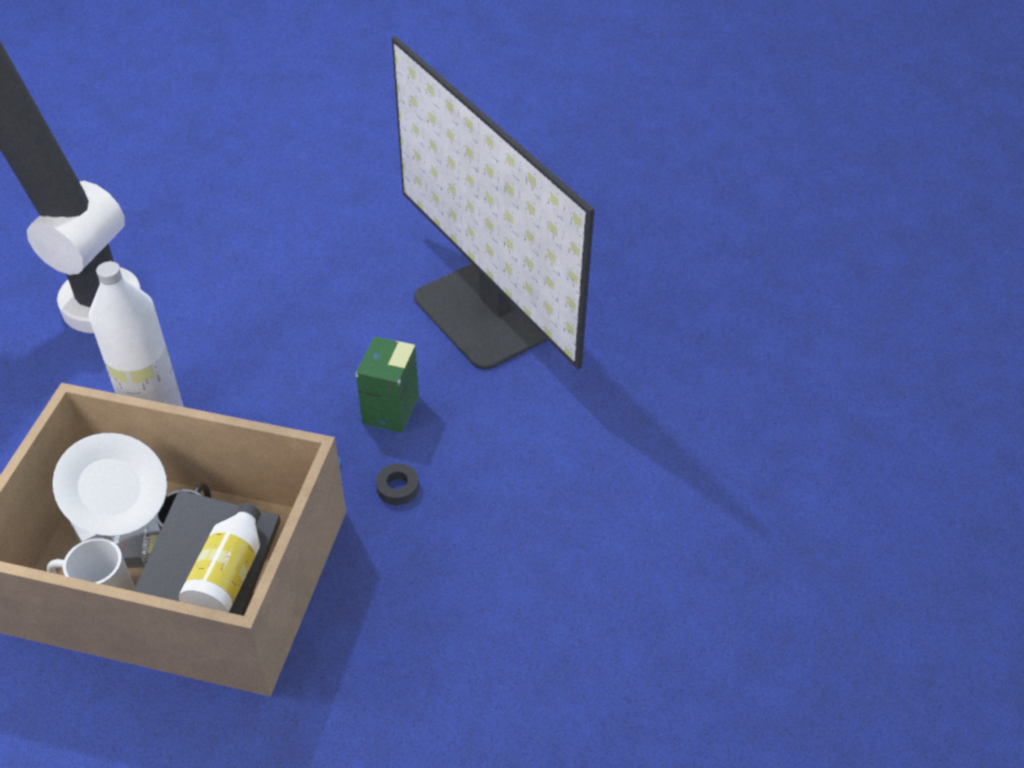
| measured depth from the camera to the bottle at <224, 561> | 1.48 m. |
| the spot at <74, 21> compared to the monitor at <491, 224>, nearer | The monitor at <491, 224>. |
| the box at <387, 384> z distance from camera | 1.77 m. |
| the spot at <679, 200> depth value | 2.22 m. |
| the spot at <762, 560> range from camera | 1.70 m. |
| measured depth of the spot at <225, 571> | 1.47 m. |
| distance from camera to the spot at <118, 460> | 1.64 m. |
